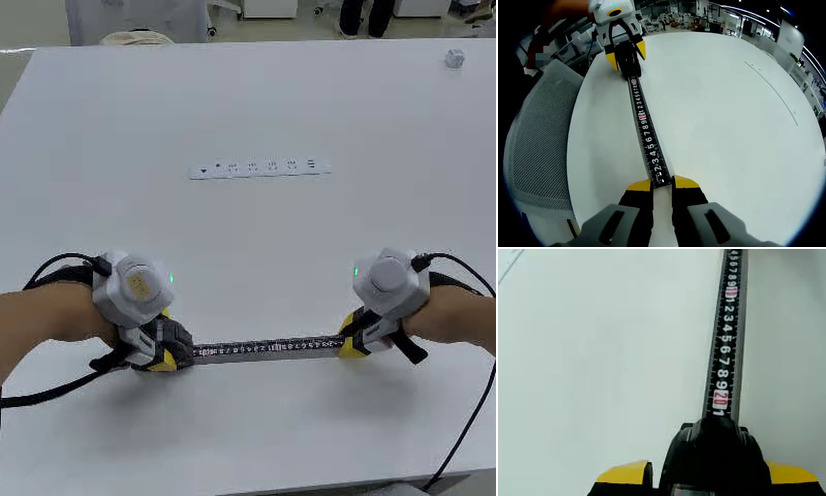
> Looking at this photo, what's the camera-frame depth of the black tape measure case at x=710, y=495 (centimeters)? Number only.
7.6
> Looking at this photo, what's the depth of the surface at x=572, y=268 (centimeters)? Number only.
26.7
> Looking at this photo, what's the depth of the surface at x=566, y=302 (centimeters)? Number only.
24.1
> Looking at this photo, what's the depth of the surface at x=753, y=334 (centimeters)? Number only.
17.9
